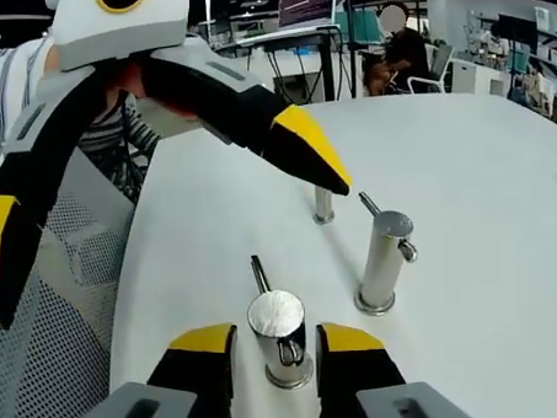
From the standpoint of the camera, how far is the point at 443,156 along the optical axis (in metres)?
0.299

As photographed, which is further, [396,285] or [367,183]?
[367,183]

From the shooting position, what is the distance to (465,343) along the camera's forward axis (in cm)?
11.3

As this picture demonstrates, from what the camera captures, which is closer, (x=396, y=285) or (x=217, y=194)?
(x=396, y=285)

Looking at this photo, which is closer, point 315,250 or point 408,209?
point 315,250

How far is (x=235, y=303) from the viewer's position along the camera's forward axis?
16.4 centimetres

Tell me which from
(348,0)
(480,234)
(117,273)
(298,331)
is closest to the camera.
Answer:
(298,331)

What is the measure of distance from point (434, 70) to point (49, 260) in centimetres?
251.4

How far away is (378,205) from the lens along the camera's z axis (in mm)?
232

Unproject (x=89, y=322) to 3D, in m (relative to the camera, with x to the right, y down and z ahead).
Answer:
(-0.158, 0.097, 0.162)

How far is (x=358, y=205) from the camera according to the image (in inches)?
9.27

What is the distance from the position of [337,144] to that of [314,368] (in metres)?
0.295

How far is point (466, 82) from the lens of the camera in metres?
2.377

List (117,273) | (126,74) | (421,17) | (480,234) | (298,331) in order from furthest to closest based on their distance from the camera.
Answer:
(421,17) → (117,273) → (480,234) → (126,74) → (298,331)

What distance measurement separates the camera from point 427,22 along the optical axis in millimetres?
3766

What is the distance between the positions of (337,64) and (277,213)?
202.5 cm

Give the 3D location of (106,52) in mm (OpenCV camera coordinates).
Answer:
(-90, -84, 97)

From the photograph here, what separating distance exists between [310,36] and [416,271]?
0.573 metres

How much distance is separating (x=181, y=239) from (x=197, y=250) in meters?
0.025

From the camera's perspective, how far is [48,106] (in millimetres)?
81

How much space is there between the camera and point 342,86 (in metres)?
1.910

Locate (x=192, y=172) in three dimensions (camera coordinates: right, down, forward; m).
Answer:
(-0.114, -0.049, 0.331)

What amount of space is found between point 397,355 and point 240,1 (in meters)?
5.884
